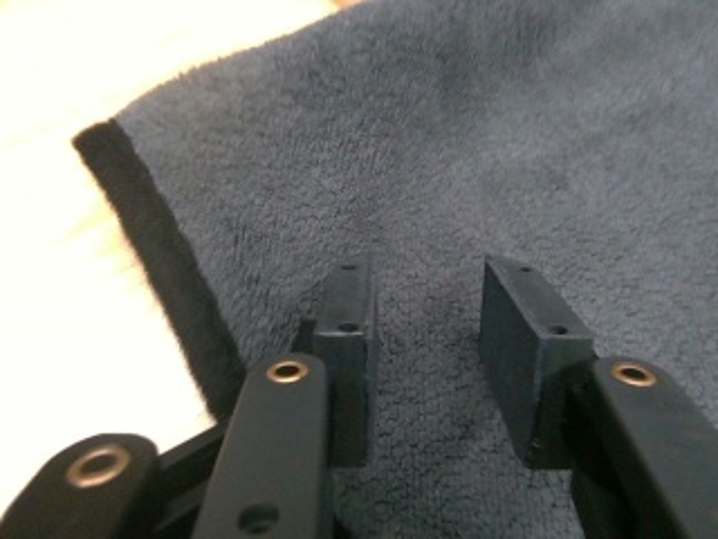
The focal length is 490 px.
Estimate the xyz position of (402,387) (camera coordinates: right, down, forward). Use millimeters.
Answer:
(9, 23, 95)

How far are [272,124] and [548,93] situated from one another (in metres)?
0.089

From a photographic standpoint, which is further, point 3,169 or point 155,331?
point 3,169

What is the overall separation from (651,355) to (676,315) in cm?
1.4

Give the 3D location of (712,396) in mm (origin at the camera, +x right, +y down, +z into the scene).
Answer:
(74, 27, 98)

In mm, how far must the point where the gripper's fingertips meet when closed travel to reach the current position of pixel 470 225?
23

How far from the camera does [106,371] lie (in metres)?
0.114

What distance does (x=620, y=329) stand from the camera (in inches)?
4.16

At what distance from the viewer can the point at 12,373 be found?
0.371 ft

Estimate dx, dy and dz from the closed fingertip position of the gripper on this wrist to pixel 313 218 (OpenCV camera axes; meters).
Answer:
(-0.026, -0.019, 0.001)

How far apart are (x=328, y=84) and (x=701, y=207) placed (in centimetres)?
10.6

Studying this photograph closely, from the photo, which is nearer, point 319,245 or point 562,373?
point 562,373

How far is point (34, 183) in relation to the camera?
0.134 m

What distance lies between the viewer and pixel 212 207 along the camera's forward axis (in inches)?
4.34

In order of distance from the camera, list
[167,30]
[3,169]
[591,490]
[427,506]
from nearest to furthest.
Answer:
1. [591,490]
2. [427,506]
3. [3,169]
4. [167,30]

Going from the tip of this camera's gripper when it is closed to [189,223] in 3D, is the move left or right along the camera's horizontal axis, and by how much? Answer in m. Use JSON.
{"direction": "left", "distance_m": 0.052}

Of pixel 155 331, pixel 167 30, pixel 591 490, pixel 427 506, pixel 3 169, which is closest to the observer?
pixel 591 490

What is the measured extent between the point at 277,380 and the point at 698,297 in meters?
0.102

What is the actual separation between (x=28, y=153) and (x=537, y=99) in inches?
5.86

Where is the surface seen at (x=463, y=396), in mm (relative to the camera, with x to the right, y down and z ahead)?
(21, 25, 95)

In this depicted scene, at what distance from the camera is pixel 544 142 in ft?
0.456

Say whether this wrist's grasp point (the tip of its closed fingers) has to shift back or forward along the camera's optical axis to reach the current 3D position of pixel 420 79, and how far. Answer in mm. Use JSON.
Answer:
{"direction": "forward", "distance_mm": 25}

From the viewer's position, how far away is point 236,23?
0.165m

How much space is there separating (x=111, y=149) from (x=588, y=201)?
4.76 inches

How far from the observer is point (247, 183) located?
0.115 metres

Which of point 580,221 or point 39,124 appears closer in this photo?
point 580,221

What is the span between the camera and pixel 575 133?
14.2 cm
